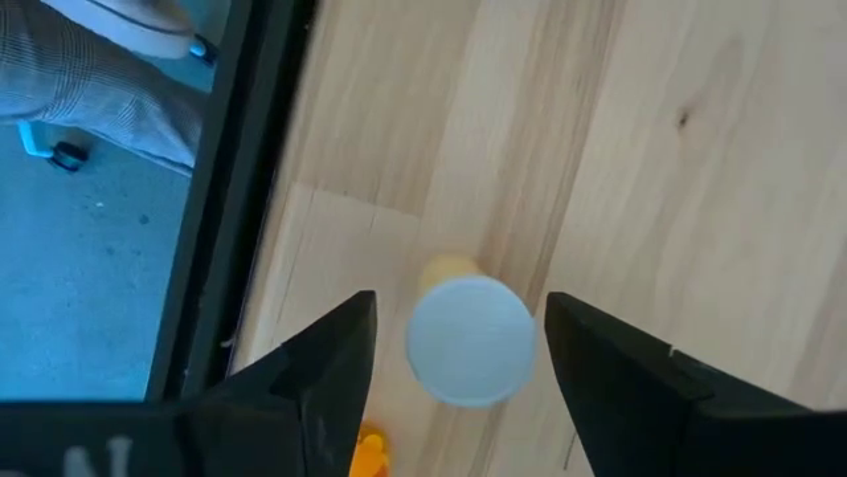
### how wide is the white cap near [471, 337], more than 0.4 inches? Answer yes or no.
yes

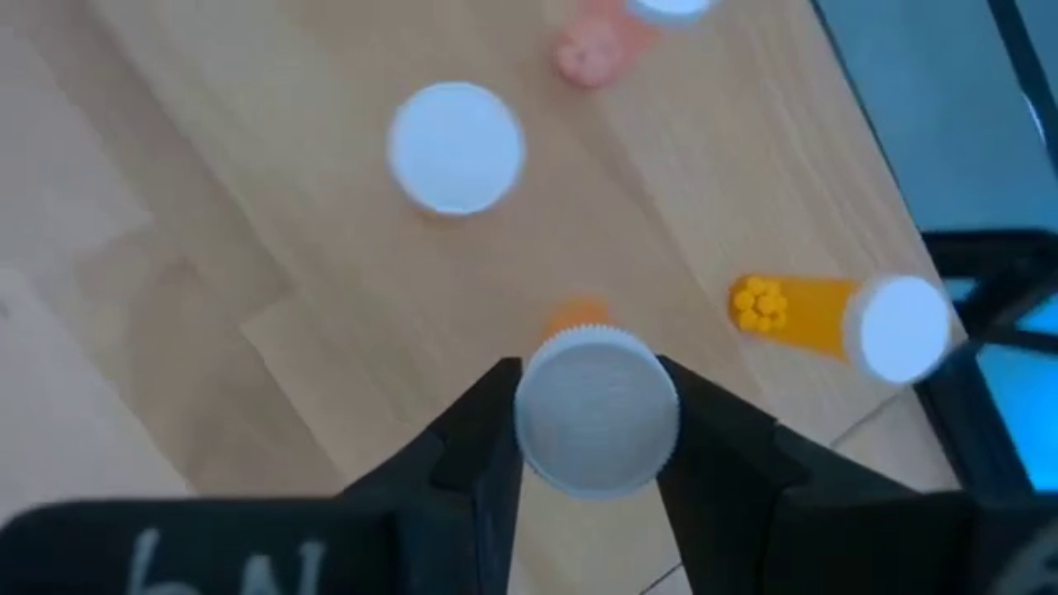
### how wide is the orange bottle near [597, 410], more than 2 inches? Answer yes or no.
no

